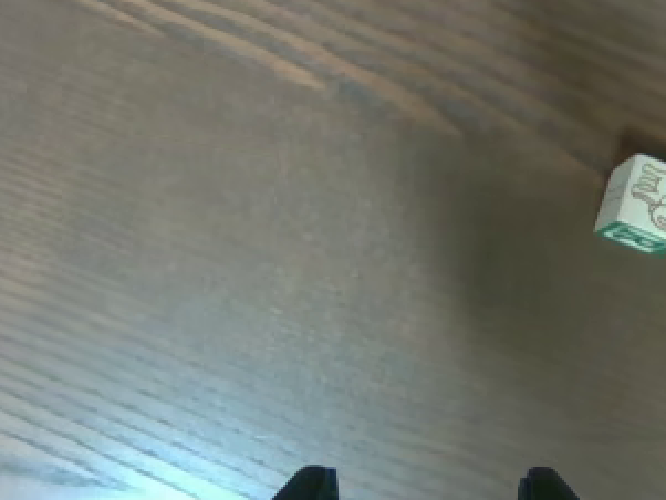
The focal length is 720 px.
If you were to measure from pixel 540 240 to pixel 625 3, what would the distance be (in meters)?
0.122

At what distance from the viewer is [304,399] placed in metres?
0.297

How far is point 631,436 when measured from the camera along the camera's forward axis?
0.292 metres

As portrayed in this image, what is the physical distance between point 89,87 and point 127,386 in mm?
127

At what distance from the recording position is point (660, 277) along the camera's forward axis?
0.302m

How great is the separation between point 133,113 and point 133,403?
12.1 cm

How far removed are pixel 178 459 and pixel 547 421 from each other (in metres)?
0.151

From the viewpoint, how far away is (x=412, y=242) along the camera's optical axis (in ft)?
1.005

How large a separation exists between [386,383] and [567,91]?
0.503 ft

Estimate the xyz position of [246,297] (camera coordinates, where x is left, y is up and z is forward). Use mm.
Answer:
(35, -20, 304)

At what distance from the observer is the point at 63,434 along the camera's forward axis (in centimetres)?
29.7

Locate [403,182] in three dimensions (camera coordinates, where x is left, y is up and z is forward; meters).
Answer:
(-0.031, 0.029, 0.310)

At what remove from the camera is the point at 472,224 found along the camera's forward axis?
0.307 m

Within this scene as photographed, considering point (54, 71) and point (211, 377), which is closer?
point (211, 377)

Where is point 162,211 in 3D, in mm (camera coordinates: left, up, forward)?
(70, 16, 310)

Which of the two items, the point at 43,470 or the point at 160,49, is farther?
the point at 160,49

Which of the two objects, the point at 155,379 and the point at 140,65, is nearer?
the point at 155,379

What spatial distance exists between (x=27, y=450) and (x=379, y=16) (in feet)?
0.761

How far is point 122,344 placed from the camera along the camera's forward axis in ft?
0.991

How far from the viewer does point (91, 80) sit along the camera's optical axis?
0.319 metres

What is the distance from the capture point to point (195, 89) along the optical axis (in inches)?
12.51
